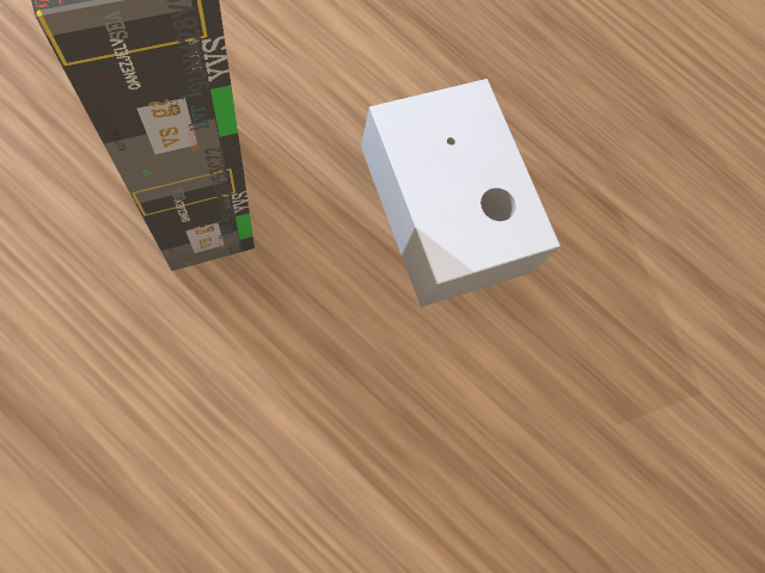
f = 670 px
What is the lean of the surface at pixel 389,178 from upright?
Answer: 0 deg
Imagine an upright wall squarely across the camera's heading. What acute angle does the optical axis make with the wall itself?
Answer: 19 deg
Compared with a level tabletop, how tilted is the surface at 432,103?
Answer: 0 deg
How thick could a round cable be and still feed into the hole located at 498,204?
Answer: 1.7 cm
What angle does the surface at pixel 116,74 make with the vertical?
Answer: 0 deg
